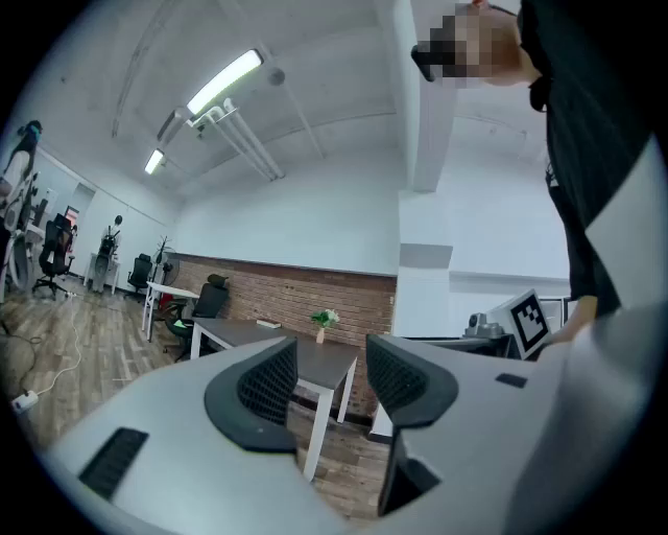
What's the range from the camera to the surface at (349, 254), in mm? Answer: Around 1470 mm.
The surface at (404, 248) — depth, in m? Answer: Around 1.141 m.
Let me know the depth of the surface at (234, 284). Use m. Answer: Around 2.030 m.
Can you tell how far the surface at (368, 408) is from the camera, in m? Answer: Around 1.104 m.
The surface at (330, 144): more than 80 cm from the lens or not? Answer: Yes.
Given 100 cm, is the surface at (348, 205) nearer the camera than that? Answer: No.
